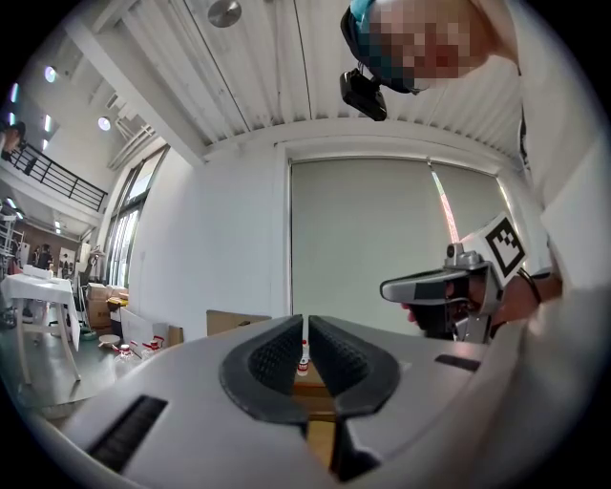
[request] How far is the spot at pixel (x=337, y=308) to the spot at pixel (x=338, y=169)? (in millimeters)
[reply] 1447mm.
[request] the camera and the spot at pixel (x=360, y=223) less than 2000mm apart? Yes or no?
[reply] Yes.
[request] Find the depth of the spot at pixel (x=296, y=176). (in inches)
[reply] 61.0in.
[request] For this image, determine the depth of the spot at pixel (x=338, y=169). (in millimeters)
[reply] 1507mm.
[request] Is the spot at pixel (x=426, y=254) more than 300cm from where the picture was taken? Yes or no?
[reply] No.
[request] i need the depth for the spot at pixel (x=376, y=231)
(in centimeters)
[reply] 129.1cm.
